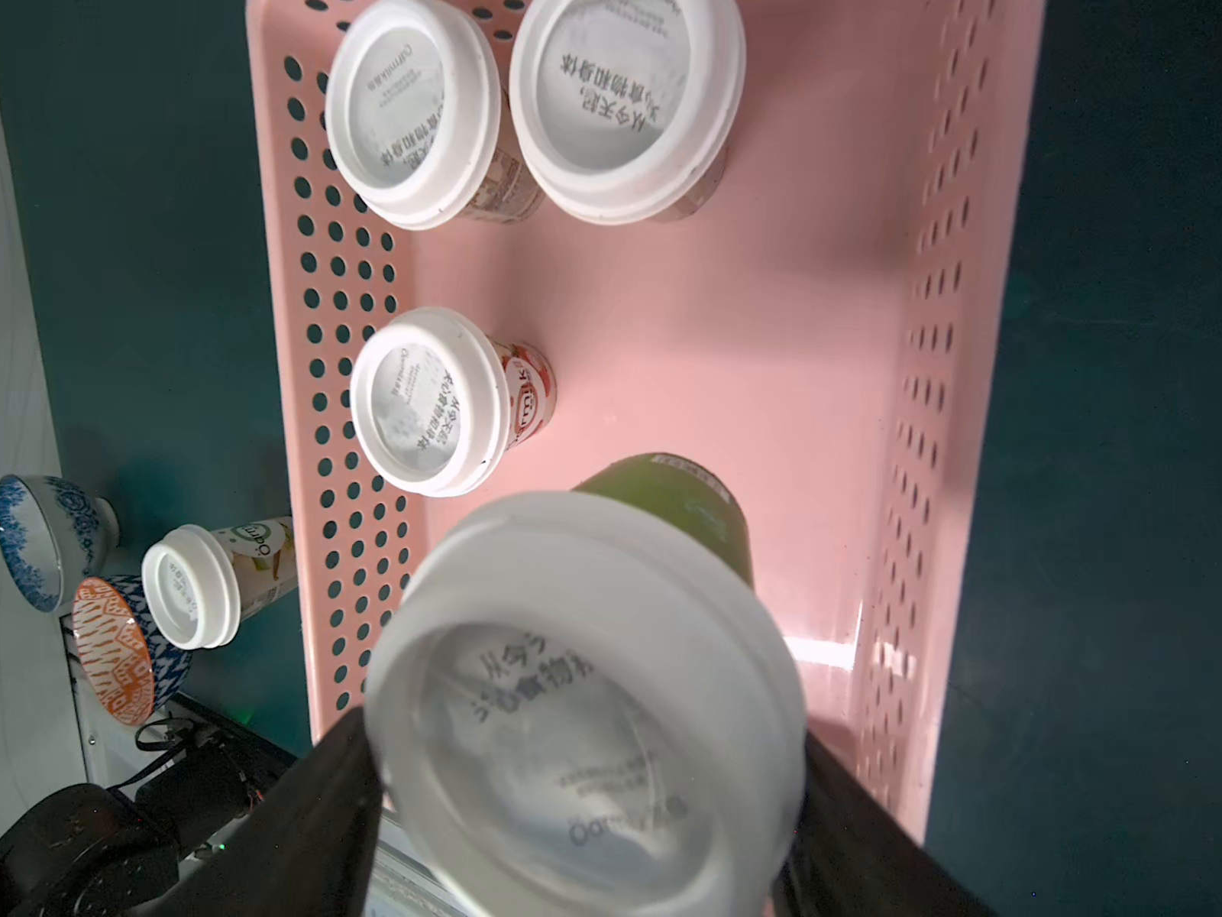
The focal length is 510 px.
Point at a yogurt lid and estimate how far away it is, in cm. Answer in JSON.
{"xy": [416, 78], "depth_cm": 18.8}
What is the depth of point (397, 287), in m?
0.27
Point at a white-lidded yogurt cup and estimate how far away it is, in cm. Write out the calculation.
Pixel: (625, 71)
Edges: (514, 112), (735, 112)
Span in pixels = 735 - 514 = 221 px
Actual span ≈ 7.0 cm
Distance from the camera = focal length · actual span / span in pixels = 510 · 7.0 / 221 = 16.2 cm
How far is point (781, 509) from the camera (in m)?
0.22
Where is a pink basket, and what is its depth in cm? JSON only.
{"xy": [773, 335], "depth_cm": 21.6}
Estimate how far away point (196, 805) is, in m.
0.38
